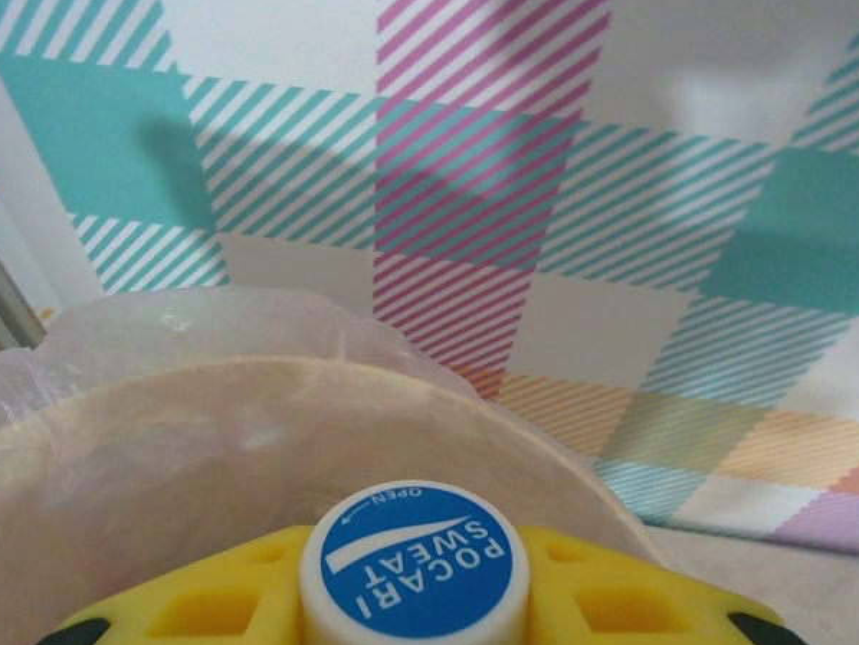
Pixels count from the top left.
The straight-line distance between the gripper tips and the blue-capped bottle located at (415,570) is 2.1 centimetres.
